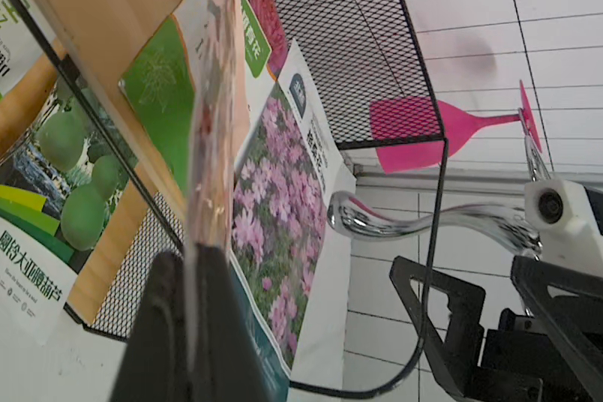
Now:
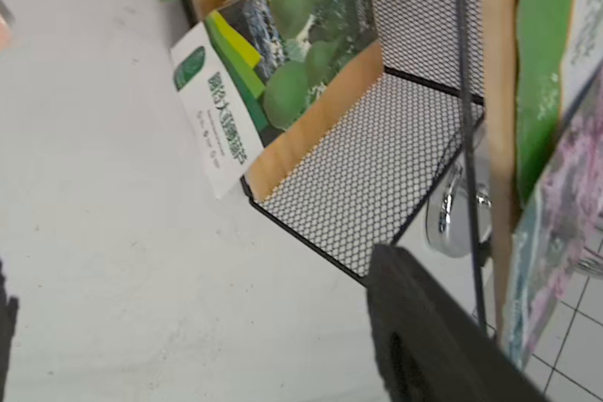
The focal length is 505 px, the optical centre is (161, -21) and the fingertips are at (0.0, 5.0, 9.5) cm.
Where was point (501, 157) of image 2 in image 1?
[185, 232]
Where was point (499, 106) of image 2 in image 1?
[170, 197]
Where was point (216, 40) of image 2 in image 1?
out of view
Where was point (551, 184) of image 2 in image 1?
[236, 226]
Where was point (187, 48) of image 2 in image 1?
out of view
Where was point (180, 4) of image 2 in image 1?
out of view
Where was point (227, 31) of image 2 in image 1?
[3, 190]
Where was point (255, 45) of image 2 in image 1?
[36, 190]
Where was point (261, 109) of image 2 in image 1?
[62, 242]
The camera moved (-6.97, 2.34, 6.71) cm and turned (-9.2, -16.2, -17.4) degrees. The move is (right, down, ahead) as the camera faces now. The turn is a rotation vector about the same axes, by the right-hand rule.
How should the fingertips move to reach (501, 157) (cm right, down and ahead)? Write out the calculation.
Same point in image 1: (185, 232)
Lens distortion: small
Corrected for the turn = (185, 232) rotated by (9.2, 16.2, 17.4) degrees = (261, 161)
Parallax in x = 261 - 501 = -240 px
Pixels from centre = 261 - 161 = 100 px
Depth = (focal length * move right - pixels from centre * move ahead) / parallax = (505 * (-6.97) - 100 * 6.71) / (-240) = (-3519.85 - 671) / (-240) = -4190.85 / (-240) = 17.5 cm
Right of the camera ~ 11.8 cm
Down from the camera ~ 5.8 cm
From the fingertips = (right, down, depth) - fingertips = (11.8, 5.8, 17.5) - (0.0, 5.0, 9.5) = (11.8, 0.8, 8.0) cm
Between the fingers? no
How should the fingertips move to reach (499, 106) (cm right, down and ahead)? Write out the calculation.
Same point in image 1: (170, 197)
Lens distortion: small
Corrected for the turn = (170, 197) rotated by (9.2, 16.2, 17.4) degrees = (258, 126)
Parallax in x = 258 - 499 = -241 px
Pixels from centre = 258 - 161 = 97 px
Depth = (focal length * move right - pixels from centre * move ahead) / parallax = (505 * (-6.97) - 97 * 6.71) / (-241) = (-3519.85 - 650.87) / (-241) = -4170.72 / (-241) = 17.3 cm
Right of the camera ~ 11.6 cm
Down from the camera ~ 4.1 cm
From the fingertips = (right, down, depth) - fingertips = (11.6, 4.1, 17.3) - (0.0, 5.0, 9.5) = (11.6, -0.9, 7.8) cm
Between the fingers? no
